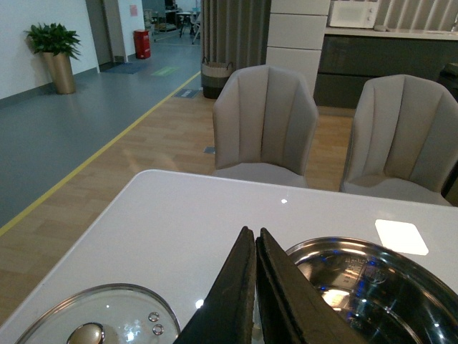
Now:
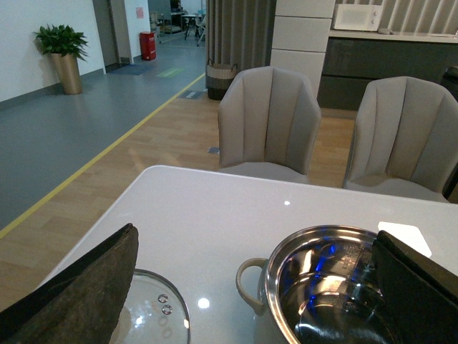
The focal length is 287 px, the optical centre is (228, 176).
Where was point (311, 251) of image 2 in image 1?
[311, 265]
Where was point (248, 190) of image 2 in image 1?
[244, 194]
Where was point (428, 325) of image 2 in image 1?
on the gripper
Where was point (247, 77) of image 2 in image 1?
[243, 76]
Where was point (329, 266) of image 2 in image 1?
[330, 279]
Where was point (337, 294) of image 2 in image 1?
[339, 309]
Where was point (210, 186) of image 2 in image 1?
[205, 191]
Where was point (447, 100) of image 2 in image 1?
[446, 98]
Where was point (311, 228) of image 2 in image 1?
[312, 241]
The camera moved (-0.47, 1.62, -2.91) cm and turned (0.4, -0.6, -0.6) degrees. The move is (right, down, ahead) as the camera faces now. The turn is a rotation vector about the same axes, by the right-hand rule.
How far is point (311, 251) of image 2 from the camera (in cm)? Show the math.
In image 1: (311, 265)
Lens distortion: small
With the camera's turn undone = (311, 265) rotated by (-0.4, 0.6, 0.6) degrees = (314, 268)
Disparity in y = 268 - 251 = 17 px
Pixels from centre = 268 - 176 = 92 px
Depth = (focal length · move down - pixels from centre · move ahead) / disparity = (287 · 1.62 - 92 · (-2.91)) / 17 = (464.94 - (-267.72)) / 17 = 732.66 / 17 = 43.1 cm
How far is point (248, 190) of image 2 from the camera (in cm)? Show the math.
In image 1: (244, 194)
Lens distortion: small
With the camera's turn undone = (244, 194) rotated by (-0.4, 0.6, 0.6) degrees = (247, 196)
Disparity in y = 196 - 190 = 6 px, too small to triangulate
Depth ≈ 77.8 cm
